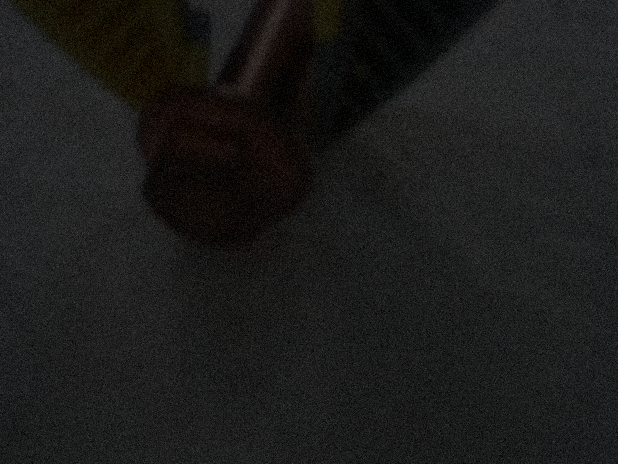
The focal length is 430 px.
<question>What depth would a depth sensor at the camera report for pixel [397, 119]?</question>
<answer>4.7 in</answer>
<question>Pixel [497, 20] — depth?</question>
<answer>4.2 in</answer>
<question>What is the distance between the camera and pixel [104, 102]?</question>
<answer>4.8 in</answer>
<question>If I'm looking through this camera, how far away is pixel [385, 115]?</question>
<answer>4.6 in</answer>
